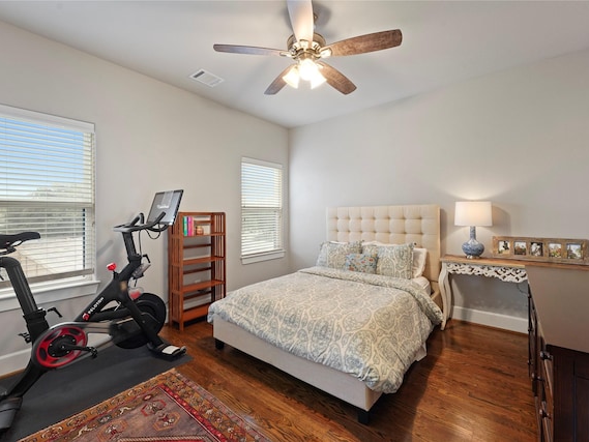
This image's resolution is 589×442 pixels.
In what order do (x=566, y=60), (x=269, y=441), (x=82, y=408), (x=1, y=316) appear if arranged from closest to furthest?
(x=269, y=441) → (x=82, y=408) → (x=1, y=316) → (x=566, y=60)

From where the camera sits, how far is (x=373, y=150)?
13.2ft

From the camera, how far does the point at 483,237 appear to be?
318 cm

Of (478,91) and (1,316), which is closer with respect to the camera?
(1,316)

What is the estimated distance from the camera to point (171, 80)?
127 inches

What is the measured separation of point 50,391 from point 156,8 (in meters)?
2.98

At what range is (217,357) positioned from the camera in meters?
2.56

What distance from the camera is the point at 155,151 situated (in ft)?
10.6

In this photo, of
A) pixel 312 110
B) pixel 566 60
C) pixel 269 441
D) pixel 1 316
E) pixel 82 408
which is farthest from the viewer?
pixel 312 110

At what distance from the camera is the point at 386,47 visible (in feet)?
6.41

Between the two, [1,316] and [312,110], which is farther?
[312,110]

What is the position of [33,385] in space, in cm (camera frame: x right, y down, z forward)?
(-199, 125, 212)

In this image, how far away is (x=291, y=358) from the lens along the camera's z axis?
2.11m

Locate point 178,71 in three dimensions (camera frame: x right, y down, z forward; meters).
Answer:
(-1.26, -1.62, 3.03)

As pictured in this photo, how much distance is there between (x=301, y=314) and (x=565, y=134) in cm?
313

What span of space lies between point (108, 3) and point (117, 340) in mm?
2659

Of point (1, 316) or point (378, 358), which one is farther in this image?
point (1, 316)

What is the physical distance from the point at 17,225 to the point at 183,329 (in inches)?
72.1

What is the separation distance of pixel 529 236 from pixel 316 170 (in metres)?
2.92

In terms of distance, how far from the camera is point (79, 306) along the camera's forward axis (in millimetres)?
2701

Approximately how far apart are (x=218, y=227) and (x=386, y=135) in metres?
2.65

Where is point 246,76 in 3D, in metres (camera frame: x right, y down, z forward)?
(-0.53, -1.61, 3.09)

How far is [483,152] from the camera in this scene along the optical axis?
316cm
